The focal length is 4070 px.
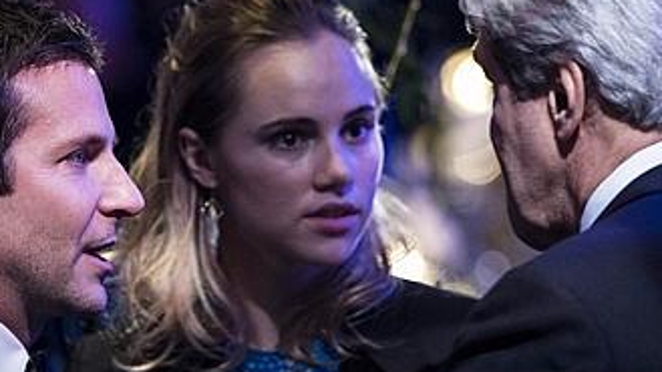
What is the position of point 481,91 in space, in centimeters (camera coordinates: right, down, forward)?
(62, -39, 1683)

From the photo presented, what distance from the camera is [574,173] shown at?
4.99 m

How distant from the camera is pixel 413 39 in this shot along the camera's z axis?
7968mm

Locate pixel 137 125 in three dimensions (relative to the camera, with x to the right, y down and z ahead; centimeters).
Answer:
(-35, -11, 733)

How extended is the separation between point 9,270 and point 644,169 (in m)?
0.82

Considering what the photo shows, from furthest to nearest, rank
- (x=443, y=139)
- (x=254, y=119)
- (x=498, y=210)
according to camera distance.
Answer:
(x=498, y=210)
(x=443, y=139)
(x=254, y=119)

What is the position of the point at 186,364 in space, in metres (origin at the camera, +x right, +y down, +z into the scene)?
(-0.24, 0.29, 6.61)

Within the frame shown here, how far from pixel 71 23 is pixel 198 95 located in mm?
1313

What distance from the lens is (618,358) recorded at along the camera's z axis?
14.8ft

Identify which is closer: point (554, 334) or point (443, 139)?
point (554, 334)

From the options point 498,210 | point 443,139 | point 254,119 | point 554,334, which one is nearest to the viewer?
point 554,334

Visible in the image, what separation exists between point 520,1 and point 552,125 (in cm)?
16

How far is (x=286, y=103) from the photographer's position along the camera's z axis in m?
6.46

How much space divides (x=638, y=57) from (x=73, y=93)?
79cm

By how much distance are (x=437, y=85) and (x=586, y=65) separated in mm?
6027

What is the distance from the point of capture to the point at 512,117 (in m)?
5.11

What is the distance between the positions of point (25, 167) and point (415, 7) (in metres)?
1.65

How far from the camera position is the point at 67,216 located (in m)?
5.14

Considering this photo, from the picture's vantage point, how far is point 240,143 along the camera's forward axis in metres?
6.55

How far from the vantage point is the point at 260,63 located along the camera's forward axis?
257 inches

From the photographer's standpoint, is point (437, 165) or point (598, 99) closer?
point (598, 99)

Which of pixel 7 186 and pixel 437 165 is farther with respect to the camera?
pixel 437 165

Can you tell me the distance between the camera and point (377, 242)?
6.79 metres
